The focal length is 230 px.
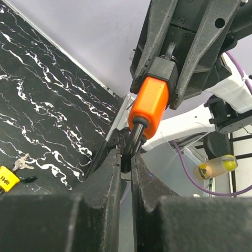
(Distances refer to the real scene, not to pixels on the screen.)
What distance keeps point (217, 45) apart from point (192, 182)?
0.77 m

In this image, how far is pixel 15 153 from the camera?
538 millimetres

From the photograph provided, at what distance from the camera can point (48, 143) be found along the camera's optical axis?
605 mm

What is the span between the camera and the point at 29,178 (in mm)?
529

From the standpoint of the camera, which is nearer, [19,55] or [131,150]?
[131,150]

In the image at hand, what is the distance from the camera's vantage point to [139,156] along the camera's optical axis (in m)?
0.12

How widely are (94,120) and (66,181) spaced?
228mm

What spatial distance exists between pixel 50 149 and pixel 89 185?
54.9 cm

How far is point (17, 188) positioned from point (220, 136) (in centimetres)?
147.3

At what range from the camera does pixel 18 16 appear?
0.72 meters

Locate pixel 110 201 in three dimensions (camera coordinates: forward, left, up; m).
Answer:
(0.066, 0.005, -0.022)

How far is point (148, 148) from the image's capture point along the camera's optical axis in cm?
61.6

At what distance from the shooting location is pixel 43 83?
0.68m

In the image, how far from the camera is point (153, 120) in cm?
14.0

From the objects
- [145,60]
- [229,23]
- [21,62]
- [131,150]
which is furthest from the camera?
[21,62]

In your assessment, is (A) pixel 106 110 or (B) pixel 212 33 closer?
(B) pixel 212 33

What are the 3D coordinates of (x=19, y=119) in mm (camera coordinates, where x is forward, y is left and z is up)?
(581, 271, 15)
